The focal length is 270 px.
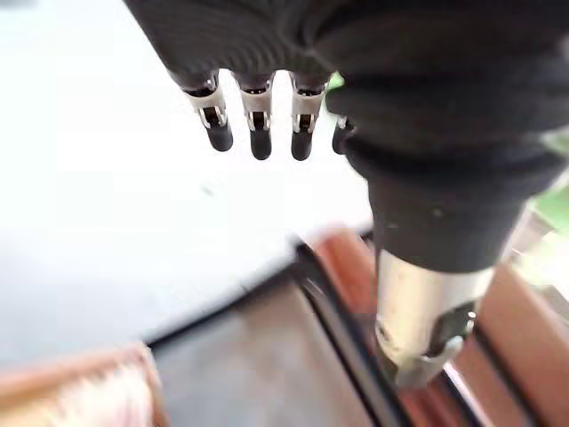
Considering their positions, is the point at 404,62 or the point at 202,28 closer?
the point at 404,62

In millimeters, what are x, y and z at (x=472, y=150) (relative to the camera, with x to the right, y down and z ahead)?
(34, -13, 51)

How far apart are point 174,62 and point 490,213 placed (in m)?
0.106

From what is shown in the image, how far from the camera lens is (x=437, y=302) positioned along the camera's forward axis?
0.226 feet

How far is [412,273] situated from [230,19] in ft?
0.268

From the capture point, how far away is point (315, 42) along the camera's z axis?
0.063m

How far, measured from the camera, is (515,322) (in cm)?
26.4

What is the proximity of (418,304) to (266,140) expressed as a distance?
0.470ft

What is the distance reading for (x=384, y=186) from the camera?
6.2cm

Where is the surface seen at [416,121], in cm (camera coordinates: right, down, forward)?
(2.5, -2.0, 5.3)

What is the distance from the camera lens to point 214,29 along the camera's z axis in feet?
0.247

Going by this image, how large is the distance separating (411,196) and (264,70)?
6.5cm

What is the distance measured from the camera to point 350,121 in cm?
6.7

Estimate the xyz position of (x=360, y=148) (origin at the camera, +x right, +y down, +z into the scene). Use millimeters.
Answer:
(17, -18, 67)

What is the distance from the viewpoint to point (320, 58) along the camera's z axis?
65 mm

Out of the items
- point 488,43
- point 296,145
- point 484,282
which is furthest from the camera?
point 296,145

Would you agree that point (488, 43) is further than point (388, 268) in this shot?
No

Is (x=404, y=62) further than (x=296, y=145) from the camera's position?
No

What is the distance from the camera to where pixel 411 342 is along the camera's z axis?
0.259ft

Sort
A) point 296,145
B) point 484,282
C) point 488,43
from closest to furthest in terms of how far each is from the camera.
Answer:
point 488,43, point 484,282, point 296,145

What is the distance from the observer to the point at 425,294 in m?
0.070
